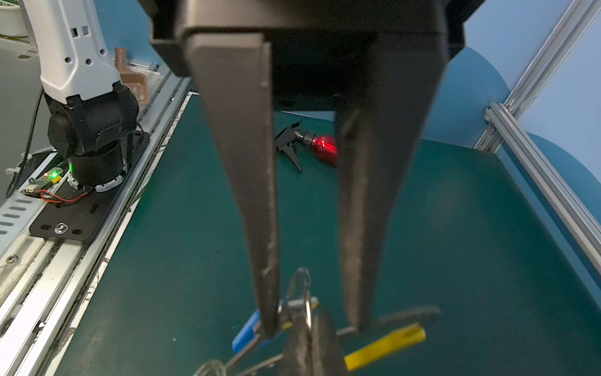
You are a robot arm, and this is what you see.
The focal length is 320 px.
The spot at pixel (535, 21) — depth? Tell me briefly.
0.624 metres, roughly.

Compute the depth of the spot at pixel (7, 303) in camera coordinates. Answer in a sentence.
It's roughly 0.352 metres from the lens.

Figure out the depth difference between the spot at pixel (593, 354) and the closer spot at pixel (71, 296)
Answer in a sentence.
That's about 0.105 metres.

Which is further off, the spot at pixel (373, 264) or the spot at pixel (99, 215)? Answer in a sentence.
The spot at pixel (99, 215) sits farther back.

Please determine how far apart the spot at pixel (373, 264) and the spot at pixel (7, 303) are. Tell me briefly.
Roughly 0.419 metres.

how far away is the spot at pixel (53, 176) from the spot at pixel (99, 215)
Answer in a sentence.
It comes to 0.092 metres.

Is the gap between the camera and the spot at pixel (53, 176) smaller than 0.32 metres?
Nope.

